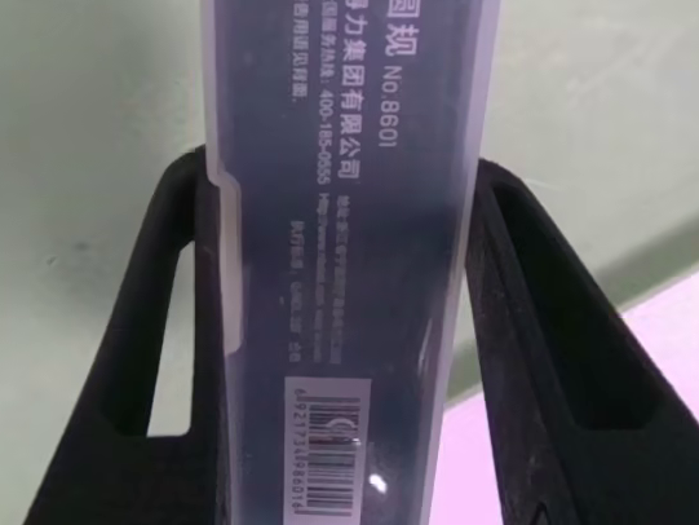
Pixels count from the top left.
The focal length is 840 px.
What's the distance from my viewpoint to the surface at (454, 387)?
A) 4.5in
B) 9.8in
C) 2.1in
B)
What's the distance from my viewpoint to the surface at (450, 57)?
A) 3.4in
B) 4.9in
B)
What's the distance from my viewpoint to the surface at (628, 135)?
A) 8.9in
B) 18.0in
A)
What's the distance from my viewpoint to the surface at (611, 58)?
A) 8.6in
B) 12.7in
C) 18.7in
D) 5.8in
A)
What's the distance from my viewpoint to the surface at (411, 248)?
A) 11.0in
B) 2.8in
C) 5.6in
C)
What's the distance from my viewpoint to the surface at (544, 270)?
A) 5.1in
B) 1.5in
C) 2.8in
A)
